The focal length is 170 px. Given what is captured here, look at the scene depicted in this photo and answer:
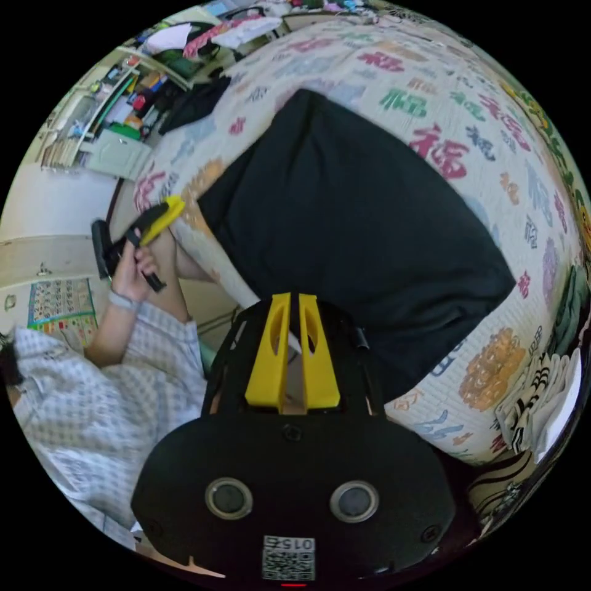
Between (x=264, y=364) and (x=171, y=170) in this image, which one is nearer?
(x=264, y=364)

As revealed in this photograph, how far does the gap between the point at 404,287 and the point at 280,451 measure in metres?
0.234

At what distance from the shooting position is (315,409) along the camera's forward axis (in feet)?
0.188

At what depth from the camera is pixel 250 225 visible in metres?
0.266

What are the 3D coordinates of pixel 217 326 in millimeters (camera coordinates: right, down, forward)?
(-340, 120, 707)

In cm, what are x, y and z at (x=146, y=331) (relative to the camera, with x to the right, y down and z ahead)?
(-27.9, 6.1, 24.8)

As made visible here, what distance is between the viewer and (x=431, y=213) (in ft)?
0.589

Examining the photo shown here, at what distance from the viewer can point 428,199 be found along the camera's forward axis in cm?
17.7

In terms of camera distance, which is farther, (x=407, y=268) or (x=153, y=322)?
(x=153, y=322)

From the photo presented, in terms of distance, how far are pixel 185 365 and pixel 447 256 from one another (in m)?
0.472

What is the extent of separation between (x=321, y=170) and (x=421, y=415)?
17.66 inches

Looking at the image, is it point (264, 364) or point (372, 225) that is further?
point (372, 225)

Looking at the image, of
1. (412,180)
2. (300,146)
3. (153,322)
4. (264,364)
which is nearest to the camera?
(264,364)

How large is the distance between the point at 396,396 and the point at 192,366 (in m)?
0.379

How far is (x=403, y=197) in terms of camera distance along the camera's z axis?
189 mm

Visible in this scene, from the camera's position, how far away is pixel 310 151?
0.711 ft

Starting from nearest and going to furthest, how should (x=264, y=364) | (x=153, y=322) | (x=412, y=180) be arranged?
(x=264, y=364) → (x=412, y=180) → (x=153, y=322)

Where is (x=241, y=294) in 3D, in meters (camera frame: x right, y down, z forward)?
(-0.100, -0.009, 0.310)

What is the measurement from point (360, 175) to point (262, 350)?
26.2 centimetres

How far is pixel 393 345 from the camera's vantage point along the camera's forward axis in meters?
0.222

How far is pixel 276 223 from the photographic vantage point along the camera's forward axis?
0.829ft

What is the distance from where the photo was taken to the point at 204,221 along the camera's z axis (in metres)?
0.297

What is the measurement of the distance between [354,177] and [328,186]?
1.64 inches
